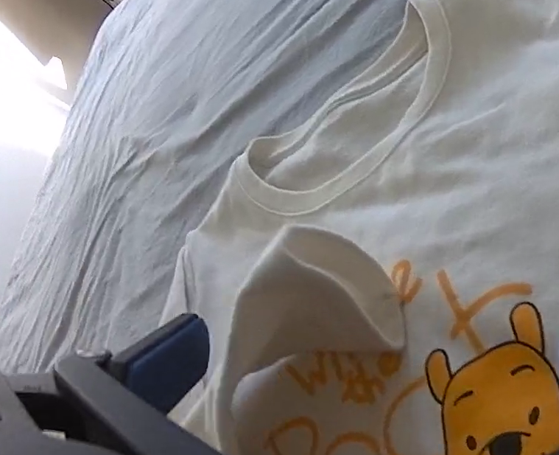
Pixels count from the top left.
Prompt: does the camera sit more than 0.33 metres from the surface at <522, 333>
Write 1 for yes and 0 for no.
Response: 0

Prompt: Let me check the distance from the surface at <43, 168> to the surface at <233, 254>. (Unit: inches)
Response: 77 inches or so.

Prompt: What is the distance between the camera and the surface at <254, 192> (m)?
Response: Somewhere near 0.32 metres.

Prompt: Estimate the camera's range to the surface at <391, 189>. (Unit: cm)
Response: 23 centimetres or so.

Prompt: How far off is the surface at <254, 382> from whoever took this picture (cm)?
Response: About 25 centimetres.

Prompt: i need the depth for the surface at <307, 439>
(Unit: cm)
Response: About 22 centimetres.

